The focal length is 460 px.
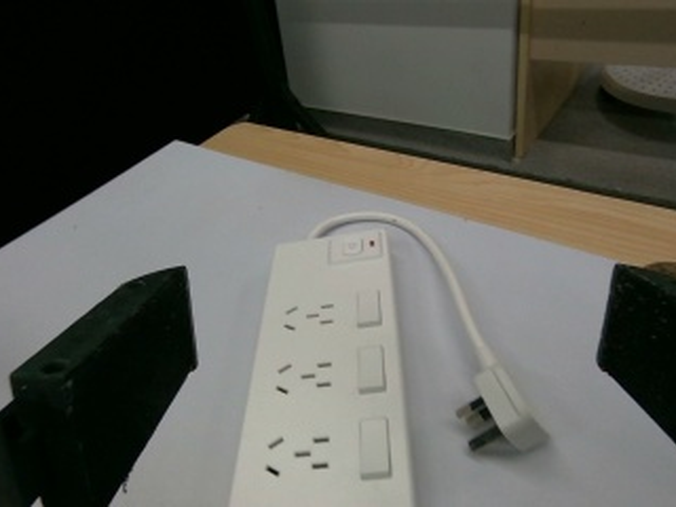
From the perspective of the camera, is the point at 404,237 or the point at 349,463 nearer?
the point at 349,463

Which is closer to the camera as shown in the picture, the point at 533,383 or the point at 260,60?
the point at 533,383

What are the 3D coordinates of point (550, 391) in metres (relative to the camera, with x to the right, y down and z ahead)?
(0.115, 0.075, 0.243)

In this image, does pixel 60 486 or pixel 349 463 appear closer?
pixel 60 486

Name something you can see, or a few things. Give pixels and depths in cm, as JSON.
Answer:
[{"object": "plug", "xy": [499, 417], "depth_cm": 20.8}]

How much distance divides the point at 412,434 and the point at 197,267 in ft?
0.765

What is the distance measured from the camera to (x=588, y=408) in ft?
0.761

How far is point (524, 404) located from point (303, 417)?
0.358 feet

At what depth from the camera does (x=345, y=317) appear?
0.920ft

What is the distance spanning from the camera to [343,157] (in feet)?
1.704

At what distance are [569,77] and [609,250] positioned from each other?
155.7 cm

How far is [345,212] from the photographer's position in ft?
1.330

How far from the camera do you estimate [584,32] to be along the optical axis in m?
1.177

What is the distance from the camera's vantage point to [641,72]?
1.527 metres

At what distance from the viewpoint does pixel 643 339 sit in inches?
3.25

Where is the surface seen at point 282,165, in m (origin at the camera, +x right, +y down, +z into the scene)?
(-0.064, -0.101, 0.534)

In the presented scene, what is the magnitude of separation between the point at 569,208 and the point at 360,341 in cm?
23.4

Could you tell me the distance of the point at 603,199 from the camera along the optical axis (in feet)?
1.242
